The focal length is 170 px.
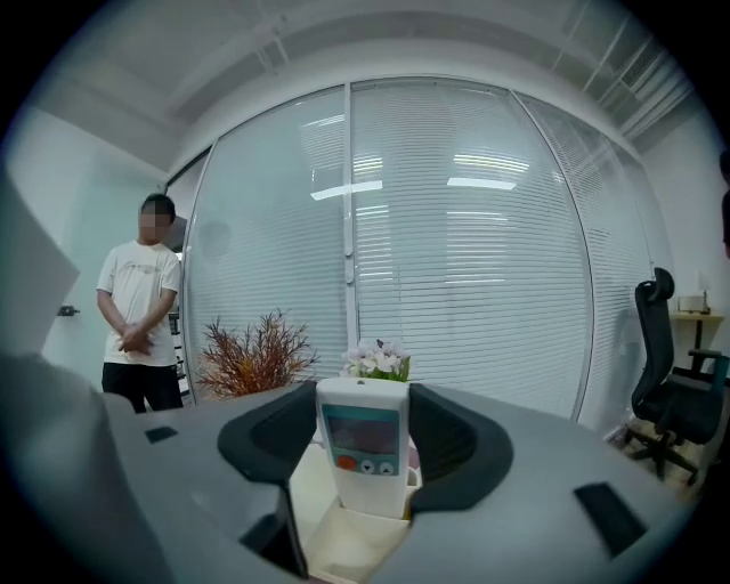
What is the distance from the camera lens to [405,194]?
57.1 cm

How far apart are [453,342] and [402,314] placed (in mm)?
199

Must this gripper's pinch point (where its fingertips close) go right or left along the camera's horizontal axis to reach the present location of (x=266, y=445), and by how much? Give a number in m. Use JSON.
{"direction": "left", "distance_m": 0.030}

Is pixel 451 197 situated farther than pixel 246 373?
Yes

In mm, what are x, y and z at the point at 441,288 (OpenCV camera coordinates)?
(254, -29, 541)

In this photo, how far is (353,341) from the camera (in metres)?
0.582

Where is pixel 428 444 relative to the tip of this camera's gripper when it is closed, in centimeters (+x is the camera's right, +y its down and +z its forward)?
(3.8, 1.9, -4.0)

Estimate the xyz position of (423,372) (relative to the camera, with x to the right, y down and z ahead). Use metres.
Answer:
(0.198, 0.255, 0.540)

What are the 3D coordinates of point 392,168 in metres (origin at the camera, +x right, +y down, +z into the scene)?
(0.110, -0.506, 0.582)

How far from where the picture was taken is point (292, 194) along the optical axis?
65.4 cm

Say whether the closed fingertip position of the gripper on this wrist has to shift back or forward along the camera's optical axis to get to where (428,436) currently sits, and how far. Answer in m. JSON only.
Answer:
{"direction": "back", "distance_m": 0.040}

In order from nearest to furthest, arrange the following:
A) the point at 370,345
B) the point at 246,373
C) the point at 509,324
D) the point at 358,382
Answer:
the point at 358,382 → the point at 246,373 → the point at 370,345 → the point at 509,324

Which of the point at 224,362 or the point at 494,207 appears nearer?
the point at 224,362

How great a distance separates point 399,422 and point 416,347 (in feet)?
1.637

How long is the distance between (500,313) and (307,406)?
0.648m

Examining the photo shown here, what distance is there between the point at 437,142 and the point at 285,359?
3.099 feet

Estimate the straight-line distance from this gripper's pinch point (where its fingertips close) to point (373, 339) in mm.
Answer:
478

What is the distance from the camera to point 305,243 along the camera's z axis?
0.636 metres

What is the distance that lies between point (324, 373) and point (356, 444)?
0.573 m

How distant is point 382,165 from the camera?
23.20 inches

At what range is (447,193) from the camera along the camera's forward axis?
0.544m

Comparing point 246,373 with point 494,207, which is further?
point 494,207

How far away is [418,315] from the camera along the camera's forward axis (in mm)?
552

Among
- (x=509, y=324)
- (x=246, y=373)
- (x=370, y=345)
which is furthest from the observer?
(x=509, y=324)

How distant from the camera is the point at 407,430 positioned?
0.277ft

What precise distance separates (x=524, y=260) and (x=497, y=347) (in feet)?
1.078

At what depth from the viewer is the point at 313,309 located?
622 millimetres
